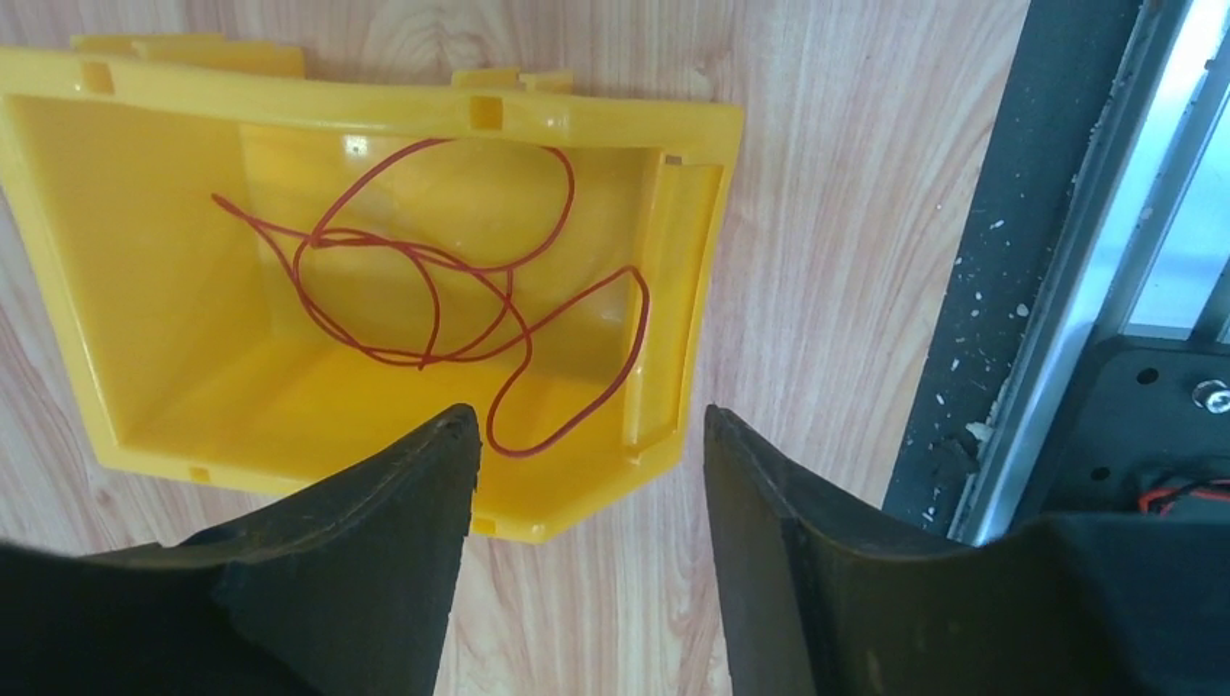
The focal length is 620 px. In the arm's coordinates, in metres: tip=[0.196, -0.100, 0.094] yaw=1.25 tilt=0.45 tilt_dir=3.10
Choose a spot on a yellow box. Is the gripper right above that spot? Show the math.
Yellow box: at (228, 399)
Spot straight below the gripper: (625, 296)
Gap right in the picture ~ -0.130 m
Gap up in the picture ~ -0.026 m
Picture right, in the arm's axes = (cos(yaw), sin(yaw)) = (cos(1.25), sin(1.25)) = (0.315, 0.949)
Picture up, in the arm's axes = (-sin(yaw), cos(yaw)) = (-0.949, 0.315)
Move = gap right * picture right + gap up * picture up = -0.130 * (0.315, 0.949) + (-0.026) * (-0.949, 0.315) = (-0.016, -0.132) m
Target = tip + move = (0.196, -0.100) + (-0.016, -0.132) = (0.180, -0.232) m
Length of the move = sqrt((-0.016)**2 + (-0.132)**2) = 0.133 m
Lined up (within 0.02 m)? 0.133 >= 0.02, so no
